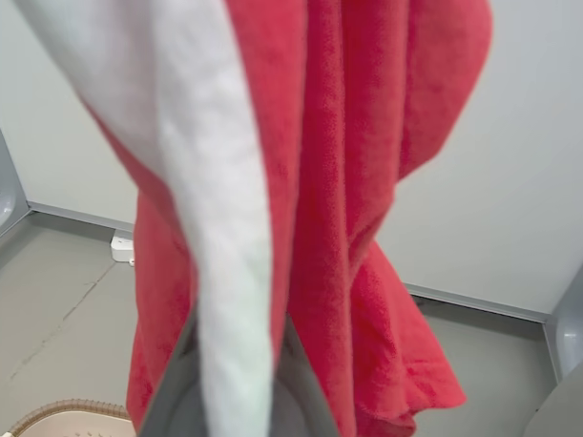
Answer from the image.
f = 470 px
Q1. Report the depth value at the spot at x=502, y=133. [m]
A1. 0.573 m.

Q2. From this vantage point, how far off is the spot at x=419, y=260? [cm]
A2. Roughly 70.5 cm from the viewpoint.

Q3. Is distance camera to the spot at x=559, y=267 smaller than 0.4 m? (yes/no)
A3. No.

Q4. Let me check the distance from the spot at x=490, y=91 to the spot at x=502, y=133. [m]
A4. Looks like 0.054 m.

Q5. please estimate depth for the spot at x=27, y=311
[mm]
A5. About 725 mm.

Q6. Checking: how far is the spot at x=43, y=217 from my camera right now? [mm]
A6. Approximately 928 mm.

